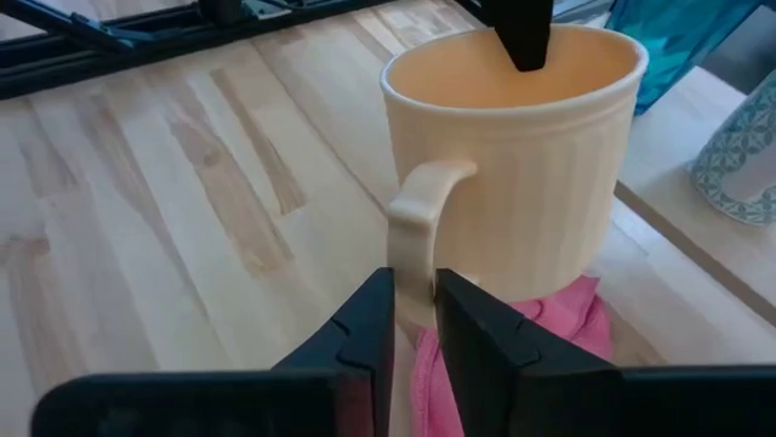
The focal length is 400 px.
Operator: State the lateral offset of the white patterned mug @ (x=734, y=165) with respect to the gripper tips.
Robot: right 0.207 meters
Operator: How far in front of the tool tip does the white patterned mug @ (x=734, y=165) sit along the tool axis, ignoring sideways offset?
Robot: 0.145 meters
